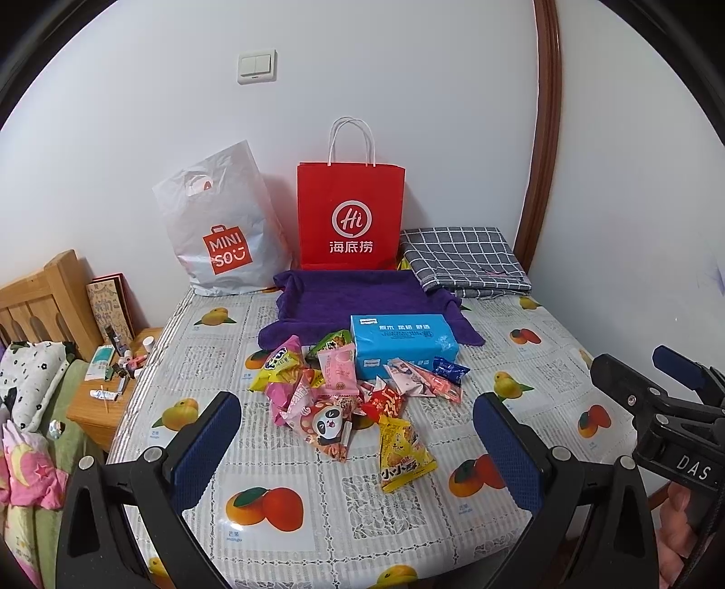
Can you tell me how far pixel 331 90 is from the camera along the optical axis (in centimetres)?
48.1

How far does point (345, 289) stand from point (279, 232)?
0.197 metres

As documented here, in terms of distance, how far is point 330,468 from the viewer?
0.281 metres

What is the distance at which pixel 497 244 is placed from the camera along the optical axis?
0.726m

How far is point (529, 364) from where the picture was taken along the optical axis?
438mm

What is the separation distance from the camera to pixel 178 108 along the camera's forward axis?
41.9cm

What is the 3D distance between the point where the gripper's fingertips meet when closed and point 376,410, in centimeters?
20.9

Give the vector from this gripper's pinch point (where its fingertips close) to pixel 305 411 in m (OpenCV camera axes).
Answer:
(-0.055, 0.068, 0.150)

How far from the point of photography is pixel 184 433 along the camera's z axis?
0.072 m

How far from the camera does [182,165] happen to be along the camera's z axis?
1.665 feet

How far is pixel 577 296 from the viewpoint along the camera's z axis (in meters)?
0.612

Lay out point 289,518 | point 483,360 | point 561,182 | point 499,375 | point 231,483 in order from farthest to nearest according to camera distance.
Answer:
1. point 561,182
2. point 483,360
3. point 499,375
4. point 231,483
5. point 289,518

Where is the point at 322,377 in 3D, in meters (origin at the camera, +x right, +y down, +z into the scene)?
(-0.047, 0.084, 0.366)

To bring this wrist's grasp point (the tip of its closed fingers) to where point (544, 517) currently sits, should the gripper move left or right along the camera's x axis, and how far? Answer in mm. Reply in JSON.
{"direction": "right", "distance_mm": 44}

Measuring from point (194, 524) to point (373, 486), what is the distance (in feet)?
0.673

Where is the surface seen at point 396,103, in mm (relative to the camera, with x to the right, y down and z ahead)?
(92, -501, 521)

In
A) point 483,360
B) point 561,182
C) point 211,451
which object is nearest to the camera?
point 211,451

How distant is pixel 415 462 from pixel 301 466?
0.128 metres

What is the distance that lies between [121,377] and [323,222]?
68.9 cm

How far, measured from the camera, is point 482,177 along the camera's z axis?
666 mm

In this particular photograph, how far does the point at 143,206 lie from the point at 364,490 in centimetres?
79.8

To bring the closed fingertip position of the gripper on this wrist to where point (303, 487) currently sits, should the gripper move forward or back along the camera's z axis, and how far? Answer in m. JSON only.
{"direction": "forward", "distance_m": 0.126}

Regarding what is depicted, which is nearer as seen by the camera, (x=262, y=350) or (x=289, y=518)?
(x=289, y=518)

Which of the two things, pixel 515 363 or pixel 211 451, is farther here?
pixel 515 363

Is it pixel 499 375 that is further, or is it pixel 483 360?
pixel 483 360

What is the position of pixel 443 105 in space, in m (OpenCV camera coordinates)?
(0.217, -0.526, 0.533)

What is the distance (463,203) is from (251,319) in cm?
62.9
